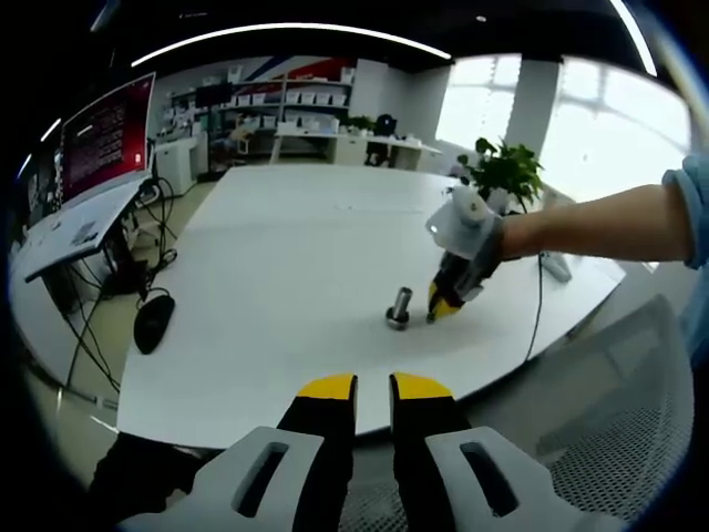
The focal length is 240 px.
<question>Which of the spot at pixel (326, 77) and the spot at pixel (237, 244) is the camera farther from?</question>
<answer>spot at pixel (326, 77)</answer>
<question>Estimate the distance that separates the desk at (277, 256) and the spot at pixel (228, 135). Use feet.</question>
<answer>13.2</answer>
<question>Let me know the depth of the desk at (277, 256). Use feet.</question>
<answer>1.5</answer>
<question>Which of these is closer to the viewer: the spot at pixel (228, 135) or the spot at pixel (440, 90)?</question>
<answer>spot at pixel (228, 135)</answer>
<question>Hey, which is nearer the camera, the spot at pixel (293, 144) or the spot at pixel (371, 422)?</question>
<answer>spot at pixel (371, 422)</answer>
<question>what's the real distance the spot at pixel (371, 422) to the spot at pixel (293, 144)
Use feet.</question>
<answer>16.8</answer>
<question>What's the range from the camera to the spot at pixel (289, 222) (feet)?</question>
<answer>1.9</answer>
